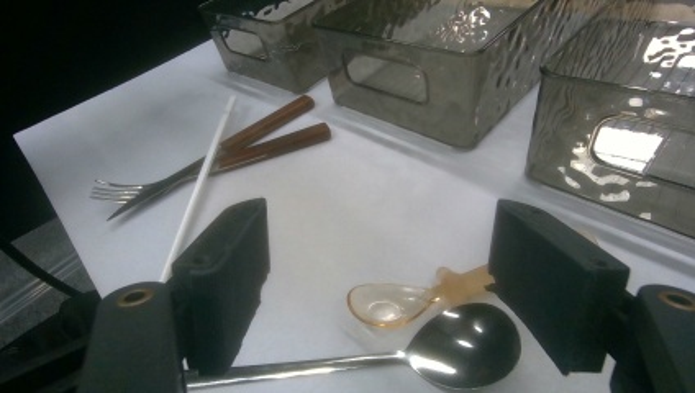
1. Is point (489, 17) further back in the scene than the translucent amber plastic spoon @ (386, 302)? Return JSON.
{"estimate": true}
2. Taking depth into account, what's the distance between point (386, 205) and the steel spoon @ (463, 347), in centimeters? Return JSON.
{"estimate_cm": 11.3}
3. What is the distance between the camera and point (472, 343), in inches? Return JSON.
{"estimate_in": 5.9}
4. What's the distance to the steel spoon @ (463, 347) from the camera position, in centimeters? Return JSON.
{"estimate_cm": 15.1}
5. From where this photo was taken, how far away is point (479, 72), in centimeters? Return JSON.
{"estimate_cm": 22.1}
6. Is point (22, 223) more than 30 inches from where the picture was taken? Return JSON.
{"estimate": true}
